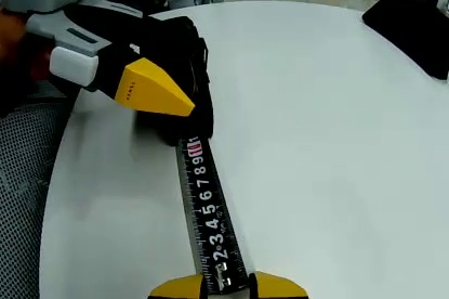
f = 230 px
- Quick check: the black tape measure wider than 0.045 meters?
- nope
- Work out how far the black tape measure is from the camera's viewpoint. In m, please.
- 0.131 meters from the camera.
